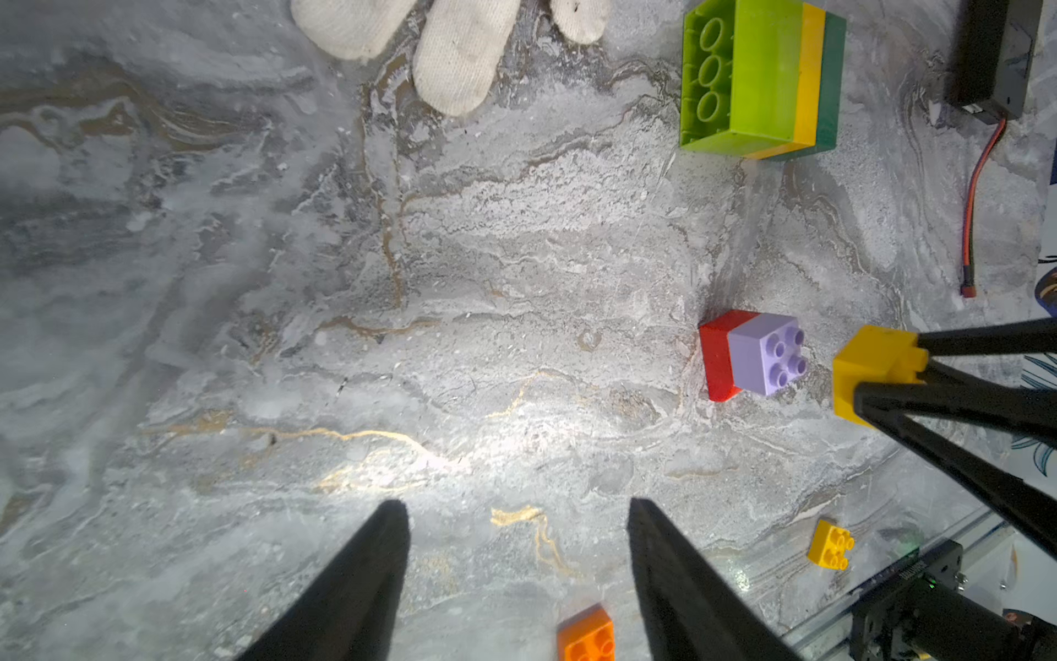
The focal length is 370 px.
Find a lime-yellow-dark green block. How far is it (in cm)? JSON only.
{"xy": [739, 35], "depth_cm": 17.5}
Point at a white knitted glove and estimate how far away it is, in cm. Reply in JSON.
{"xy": [350, 28], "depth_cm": 13.0}
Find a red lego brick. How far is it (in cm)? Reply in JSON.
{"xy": [713, 331], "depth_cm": 21.6}
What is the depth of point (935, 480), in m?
0.385
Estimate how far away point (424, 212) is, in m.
0.153
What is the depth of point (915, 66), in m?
0.289
